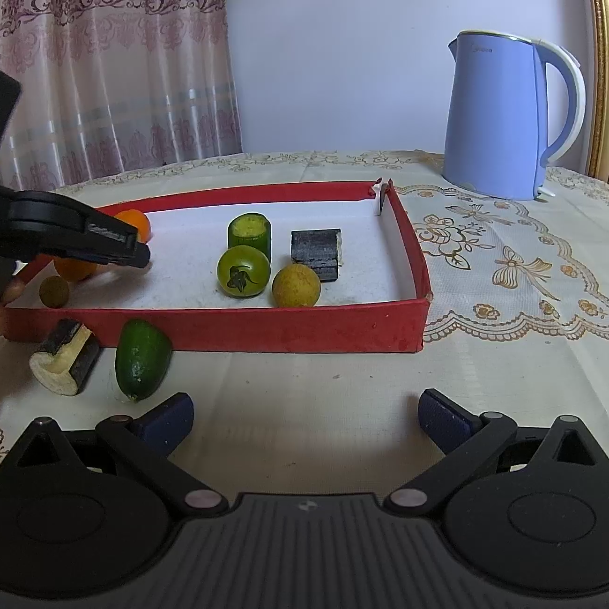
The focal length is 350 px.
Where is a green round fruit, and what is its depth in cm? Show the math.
Position in the image: (243, 271)
Edge pixels: (217, 271), (270, 271)
Span in the image = 270 - 217 = 53 px
True span ≈ 3.4 cm
Distance = focal length · true span / span in the image = 350 · 3.4 / 53 = 22.5 cm
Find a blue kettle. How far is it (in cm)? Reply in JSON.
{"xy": [498, 153], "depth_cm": 36.8}
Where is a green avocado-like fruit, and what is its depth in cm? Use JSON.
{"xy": [144, 347], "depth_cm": 16.3}
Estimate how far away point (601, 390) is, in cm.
14.3
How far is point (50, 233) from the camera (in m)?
0.126
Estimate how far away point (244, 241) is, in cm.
23.8
